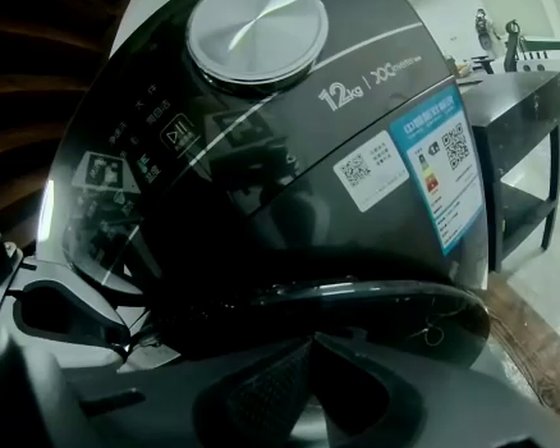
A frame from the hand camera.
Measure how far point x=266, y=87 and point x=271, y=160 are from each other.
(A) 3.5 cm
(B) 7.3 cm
(A)
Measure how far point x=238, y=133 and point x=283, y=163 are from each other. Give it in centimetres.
2.7 cm
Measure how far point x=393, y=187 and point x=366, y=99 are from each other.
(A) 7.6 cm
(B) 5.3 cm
(B)
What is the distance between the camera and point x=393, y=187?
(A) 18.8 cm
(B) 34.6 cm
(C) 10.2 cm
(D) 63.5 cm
(C)
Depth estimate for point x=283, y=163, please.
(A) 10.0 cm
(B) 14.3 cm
(A)
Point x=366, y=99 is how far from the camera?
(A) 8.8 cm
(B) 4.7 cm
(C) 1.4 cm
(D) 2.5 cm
(A)
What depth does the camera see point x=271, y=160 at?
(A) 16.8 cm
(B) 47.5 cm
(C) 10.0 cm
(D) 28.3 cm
(C)
